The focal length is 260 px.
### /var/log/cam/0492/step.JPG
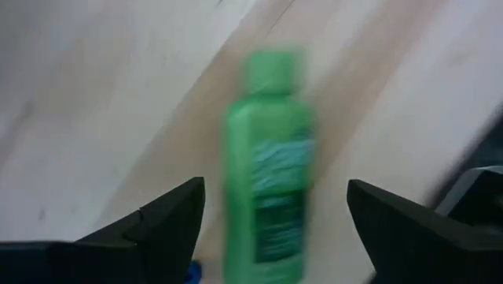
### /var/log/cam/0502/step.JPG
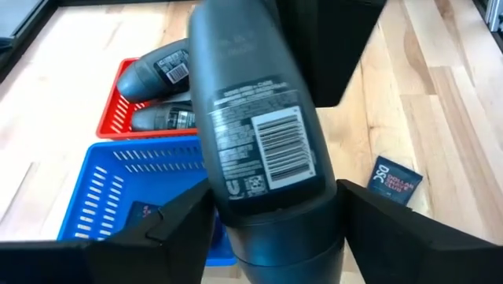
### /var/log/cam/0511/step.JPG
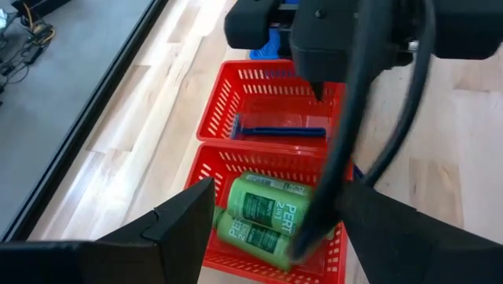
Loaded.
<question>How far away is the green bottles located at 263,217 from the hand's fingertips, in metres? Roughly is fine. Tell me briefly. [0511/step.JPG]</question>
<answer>Looks like 0.12 meters.</answer>
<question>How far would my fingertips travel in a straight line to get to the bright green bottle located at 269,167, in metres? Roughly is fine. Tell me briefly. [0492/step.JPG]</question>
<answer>Something like 0.02 meters.</answer>
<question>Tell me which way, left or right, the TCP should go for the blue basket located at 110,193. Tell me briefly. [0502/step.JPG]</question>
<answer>Confirmed: left.</answer>
